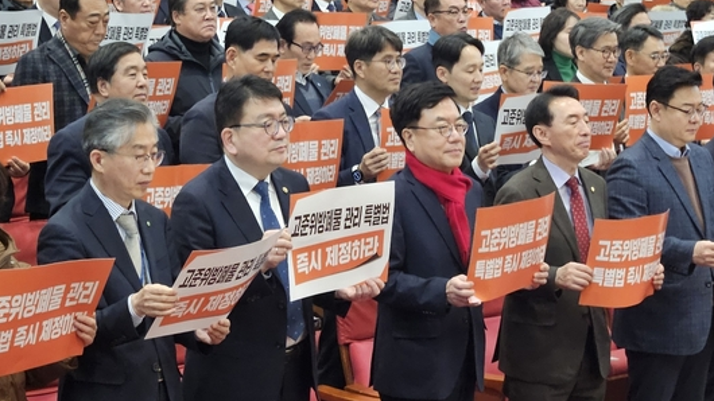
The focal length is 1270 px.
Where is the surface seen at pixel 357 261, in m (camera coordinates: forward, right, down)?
(4.03, 0.00, 0.19)

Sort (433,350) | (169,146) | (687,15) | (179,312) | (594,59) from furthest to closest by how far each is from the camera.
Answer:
(687,15)
(594,59)
(169,146)
(433,350)
(179,312)

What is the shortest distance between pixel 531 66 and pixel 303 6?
249 cm

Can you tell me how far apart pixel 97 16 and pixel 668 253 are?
2846 mm

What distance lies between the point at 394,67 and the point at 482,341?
1.70m

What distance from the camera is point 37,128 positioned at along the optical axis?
17.3ft

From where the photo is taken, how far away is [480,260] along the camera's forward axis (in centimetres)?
413

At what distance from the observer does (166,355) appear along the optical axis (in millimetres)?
3786

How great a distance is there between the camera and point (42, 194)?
18.6 ft

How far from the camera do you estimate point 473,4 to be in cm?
930

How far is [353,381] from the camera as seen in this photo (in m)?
5.12

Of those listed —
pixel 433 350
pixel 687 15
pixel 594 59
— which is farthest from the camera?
pixel 687 15

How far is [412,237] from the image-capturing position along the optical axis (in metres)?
4.34

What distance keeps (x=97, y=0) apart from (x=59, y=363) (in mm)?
2849

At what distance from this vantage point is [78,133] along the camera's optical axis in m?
4.56

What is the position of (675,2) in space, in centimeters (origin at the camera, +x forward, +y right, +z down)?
(1040, 260, -162)

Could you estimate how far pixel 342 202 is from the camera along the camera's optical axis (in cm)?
393

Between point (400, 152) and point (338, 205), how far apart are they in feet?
5.12

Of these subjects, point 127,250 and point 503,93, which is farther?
point 503,93

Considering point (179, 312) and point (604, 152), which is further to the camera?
point (604, 152)

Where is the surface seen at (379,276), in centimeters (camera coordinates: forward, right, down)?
(408, 7, 24)

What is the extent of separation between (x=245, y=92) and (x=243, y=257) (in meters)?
0.70

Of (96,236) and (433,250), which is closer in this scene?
(96,236)
